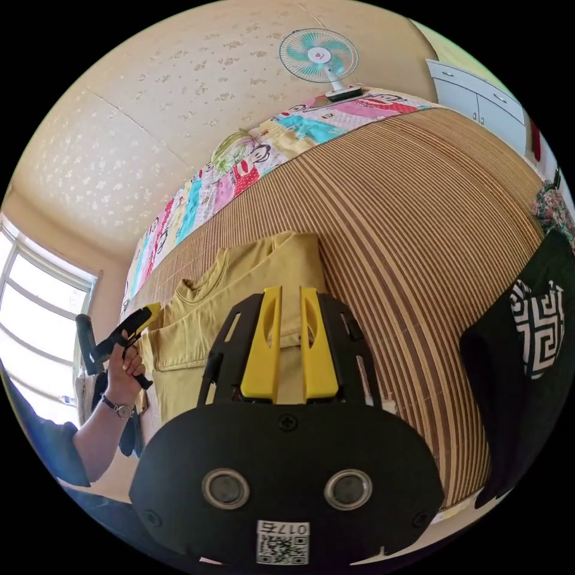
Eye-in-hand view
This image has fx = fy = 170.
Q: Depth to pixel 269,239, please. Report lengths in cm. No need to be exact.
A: 31 centimetres
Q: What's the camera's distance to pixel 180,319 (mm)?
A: 364 millimetres
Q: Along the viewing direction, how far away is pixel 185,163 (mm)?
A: 808 millimetres
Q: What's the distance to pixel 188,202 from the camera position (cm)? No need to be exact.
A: 72 centimetres
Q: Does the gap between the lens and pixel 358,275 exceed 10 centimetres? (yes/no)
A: Yes
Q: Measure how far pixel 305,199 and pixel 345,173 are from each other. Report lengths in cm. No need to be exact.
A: 10 centimetres
